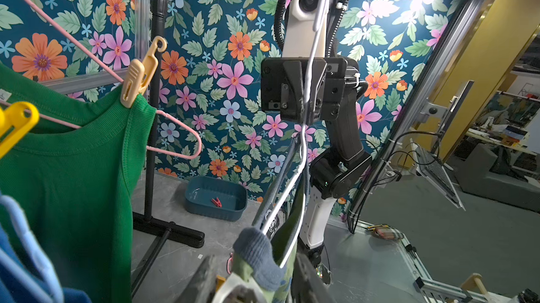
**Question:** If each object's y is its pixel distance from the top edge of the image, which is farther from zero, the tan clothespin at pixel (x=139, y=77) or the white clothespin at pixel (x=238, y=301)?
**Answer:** the white clothespin

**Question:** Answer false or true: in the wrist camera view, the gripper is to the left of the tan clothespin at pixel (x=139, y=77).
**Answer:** false

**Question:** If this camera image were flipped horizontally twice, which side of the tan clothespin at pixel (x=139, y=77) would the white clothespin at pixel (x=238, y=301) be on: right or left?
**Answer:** right

